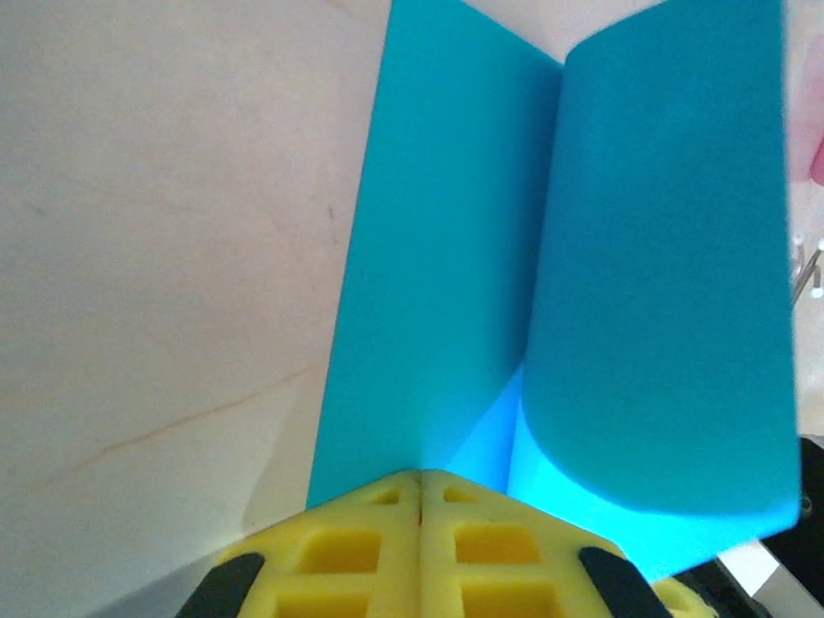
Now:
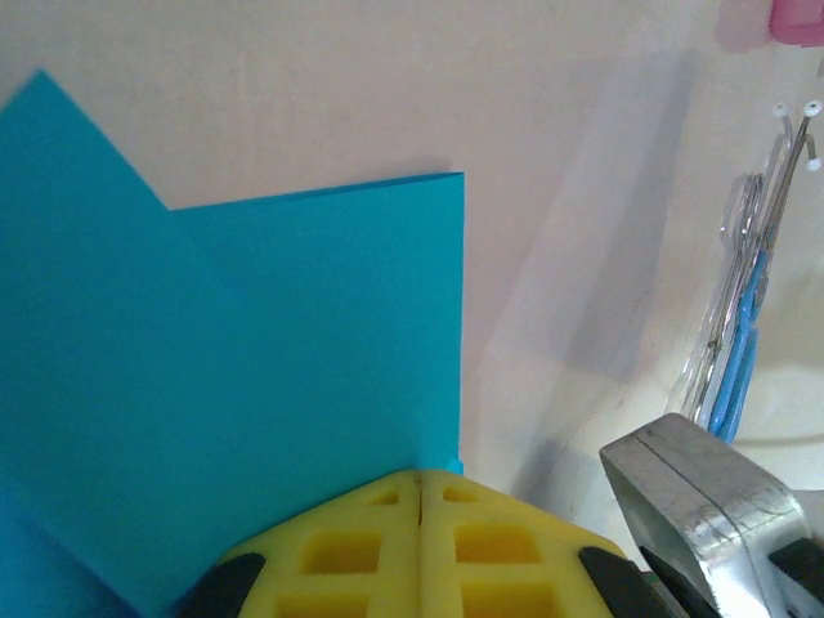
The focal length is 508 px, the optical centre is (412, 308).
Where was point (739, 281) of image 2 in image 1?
hidden
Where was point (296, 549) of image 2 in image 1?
on the gripper
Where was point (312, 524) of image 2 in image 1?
on the gripper
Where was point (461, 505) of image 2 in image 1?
on the gripper
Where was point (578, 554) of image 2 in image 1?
on the gripper
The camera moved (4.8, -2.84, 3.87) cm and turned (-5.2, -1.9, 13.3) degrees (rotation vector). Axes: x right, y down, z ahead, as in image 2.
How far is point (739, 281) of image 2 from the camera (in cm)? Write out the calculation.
Same point in image 1: hidden, so can't triangulate
Depth by eye ≈ 34.6 cm
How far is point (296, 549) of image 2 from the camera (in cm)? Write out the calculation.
Same point in image 1: it moves with the camera, so can't triangulate
Depth by eye ≈ 6.5 cm
